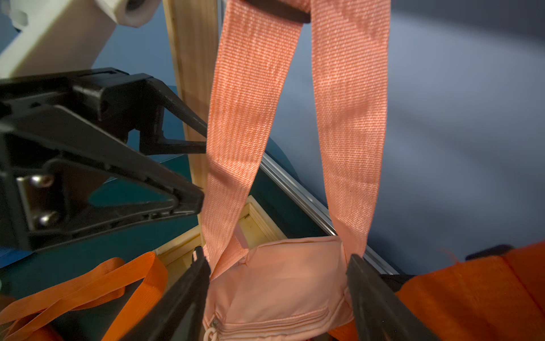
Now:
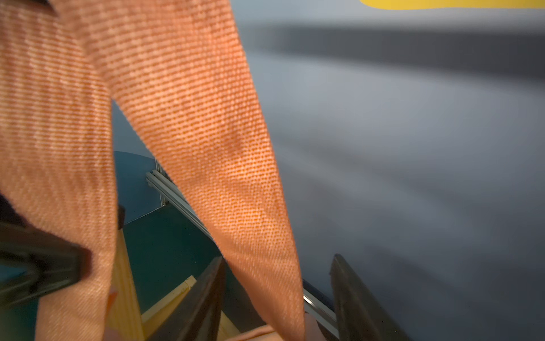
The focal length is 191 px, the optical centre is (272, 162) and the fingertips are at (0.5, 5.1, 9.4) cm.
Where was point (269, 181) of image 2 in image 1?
[378, 133]
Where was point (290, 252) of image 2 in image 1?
[376, 179]
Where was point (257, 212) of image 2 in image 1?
[361, 151]
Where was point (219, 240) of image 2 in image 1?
[327, 165]
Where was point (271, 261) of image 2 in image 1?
[360, 183]
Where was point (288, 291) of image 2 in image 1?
[364, 203]
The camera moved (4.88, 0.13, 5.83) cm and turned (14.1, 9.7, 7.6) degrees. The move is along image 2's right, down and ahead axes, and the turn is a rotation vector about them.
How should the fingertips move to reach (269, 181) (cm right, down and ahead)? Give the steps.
Match in image 1: (378, 133)
Lens distortion: small
With the camera's turn undone = (378, 133) rotated by (-14.1, -9.7, -7.6) degrees = (337, 170)
Parallax in x = 337 - 269 = 68 px
Pixels from centre = 337 - 272 = 65 px
Depth = (focal length · move right - pixels from centre · move ahead) / parallax = (191 · 4.88 - 65 · 5.83) / 68 = (932.08 - 378.95) / 68 = 553.13 / 68 = 8.1 cm
Right of the camera = (x - centre x) · depth / focal length = (269 - 272) · 8.1 / 191 = -0.1 cm
Down from the camera = (y - centre y) · depth / focal length = (181 - 162) · 8.1 / 191 = 0.8 cm
From the fingertips = (right, down, depth) - fingertips = (-0.1, 0.8, 8.1) - (0.5, 5.1, 9.4) = (-0.6, -4.3, -1.3) cm
Between the fingers? no
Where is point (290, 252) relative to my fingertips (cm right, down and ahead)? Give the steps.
Match in image 1: (376, 179)
Lens distortion: small
With the camera's turn undone = (376, 179) rotated by (-14.1, -9.7, -7.6) degrees = (345, 213)
Parallax in x = 345 - 290 = 55 px
Pixels from centre = 345 - 272 = 73 px
Depth = (focal length · move right - pixels from centre · move ahead) / parallax = (191 · 4.88 - 73 · 5.83) / 55 = (932.08 - 425.59) / 55 = 506.49 / 55 = 9.2 cm
Right of the camera ≈ 0.9 cm
Down from the camera ≈ 4.1 cm
From the fingertips = (right, down, depth) - fingertips = (0.9, 4.1, 9.2) - (0.5, 5.1, 9.4) = (0.4, -1.0, -0.2) cm
Between the fingers? maybe
